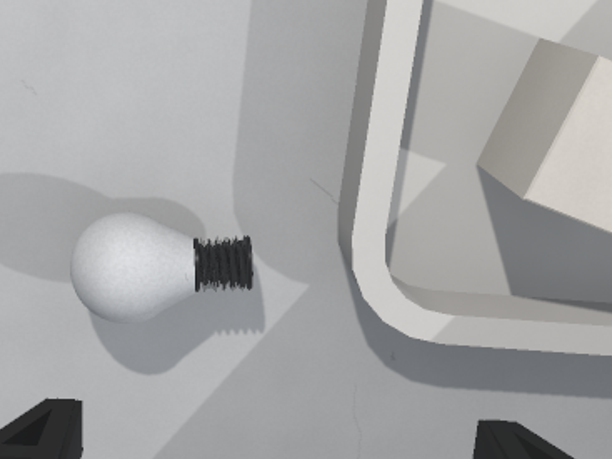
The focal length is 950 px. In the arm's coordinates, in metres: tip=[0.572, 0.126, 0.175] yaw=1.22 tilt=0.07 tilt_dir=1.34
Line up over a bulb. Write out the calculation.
Bulb: at (150, 266)
Where the gripper would land: (221, 194)
Error right in the image ≈ -0.017 m
Error up in the image ≈ -0.011 m
Image right, in the arm's axes = (cos(yaw), sin(yaw)) = (cos(1.22), sin(1.22)) = (0.344, 0.939)
Image up, in the arm's axes = (-sin(yaw), cos(yaw)) = (-0.939, 0.344)
Move = error right · image right + error up · image up = -0.017 · (0.344, 0.939) + (-0.011) · (-0.939, 0.344) = (0.004, -0.020) m
Target = tip + move = (0.572, 0.126) + (0.004, -0.020) = (0.576, 0.106) m
Distance to move = √(0.004² + (-0.020)²) = 0.02040 m
Lined up to begin with (within 0.02 m)? 0.02040 ≥ 0.02, so no
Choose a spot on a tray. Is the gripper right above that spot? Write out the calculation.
Tray: at (459, 94)
Where the gripper would land: (221, 194)
Error right in the image ≈ 0.057 m
Error up in the image ≈ 0.027 m
Image right, in the arm's axes = (cos(yaw), sin(yaw)) = (cos(1.22), sin(1.22)) = (0.344, 0.939)
Image up, in the arm's axes = (-sin(yaw), cos(yaw)) = (-0.939, 0.344)
Move = error right · image right + error up · image up = 0.057 · (0.344, 0.939) + 0.027 · (-0.939, 0.344) = (-0.006, 0.063) m
Target = tip + move = (0.572, 0.126) + (-0.006, 0.063) = (0.566, 0.189) m
Distance to move = √((-0.006)² + 0.063²) = 0.063 m
Lined up (within 0.02 m)? 0.063 ≥ 0.02, so no
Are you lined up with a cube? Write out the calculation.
Cube: at (597, 144)
Where the gripper would land: (221, 194)
Error right in the image ≈ 0.077 m
Error up in the image ≈ 0.023 m
Image right, in the arm's axes = (cos(yaw), sin(yaw)) = (cos(1.22), sin(1.22)) = (0.344, 0.939)
Image up, in the arm's axes = (-sin(yaw), cos(yaw)) = (-0.939, 0.344)
Move = error right · image right + error up · image up = 0.077 · (0.344, 0.939) + 0.023 · (-0.939, 0.344) = (0.005, 0.080) m
Target = tip + move = (0.572, 0.126) + (0.005, 0.080) = (0.577, 0.206) m
Distance to move = √(0.005² + 0.080²) = 0.080 m
Lined up (within 0.02 m)? 0.080 ≥ 0.02, so no
